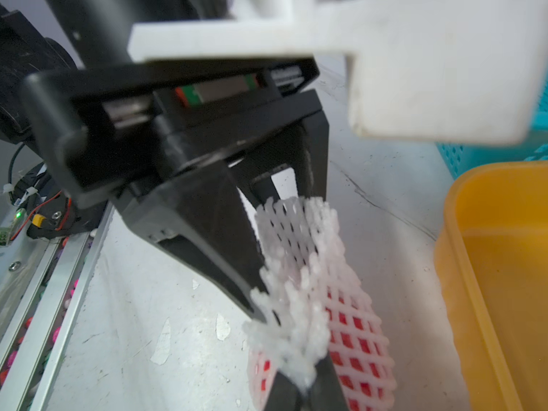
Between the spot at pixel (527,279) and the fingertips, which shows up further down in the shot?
The fingertips.

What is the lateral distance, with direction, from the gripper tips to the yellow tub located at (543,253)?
Right by 19.1 cm.

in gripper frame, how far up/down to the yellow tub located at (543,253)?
Down by 2.8 cm.

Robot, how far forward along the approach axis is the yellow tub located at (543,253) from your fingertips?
9.8 cm.

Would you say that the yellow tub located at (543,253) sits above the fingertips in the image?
Yes.

